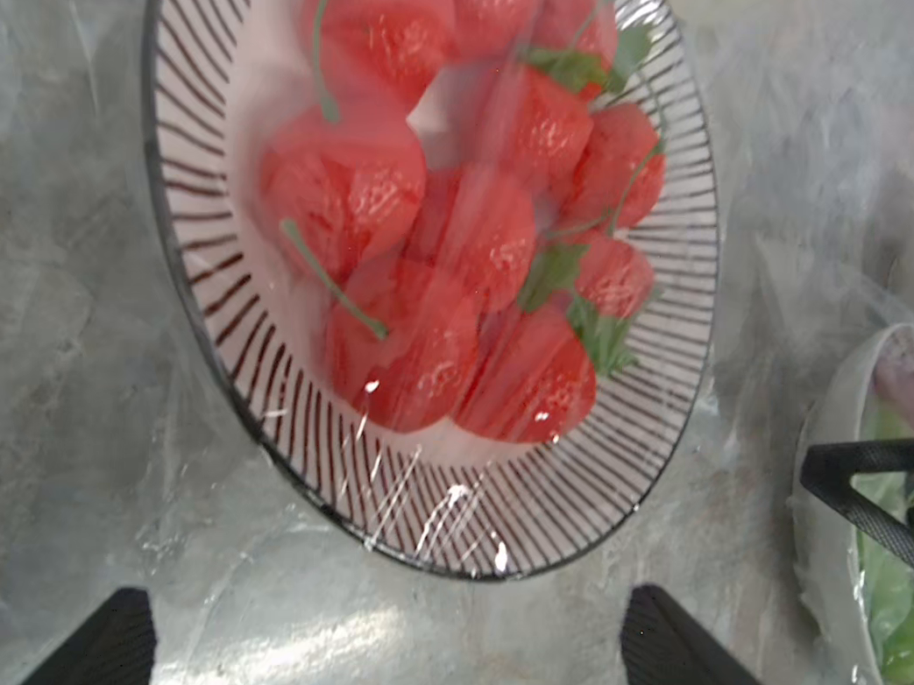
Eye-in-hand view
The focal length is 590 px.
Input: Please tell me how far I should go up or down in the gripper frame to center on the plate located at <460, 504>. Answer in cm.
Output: 2.7 centimeters down.
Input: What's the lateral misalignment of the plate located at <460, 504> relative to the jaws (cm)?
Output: 1.7 centimeters to the right.
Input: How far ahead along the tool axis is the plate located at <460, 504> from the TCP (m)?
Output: 0.045 meters.
